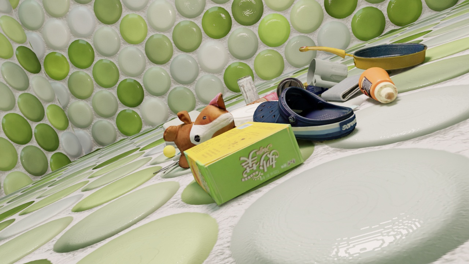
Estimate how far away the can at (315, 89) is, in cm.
115.4
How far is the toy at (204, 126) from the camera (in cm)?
81.0
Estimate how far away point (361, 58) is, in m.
0.976
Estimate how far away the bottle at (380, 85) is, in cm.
71.3
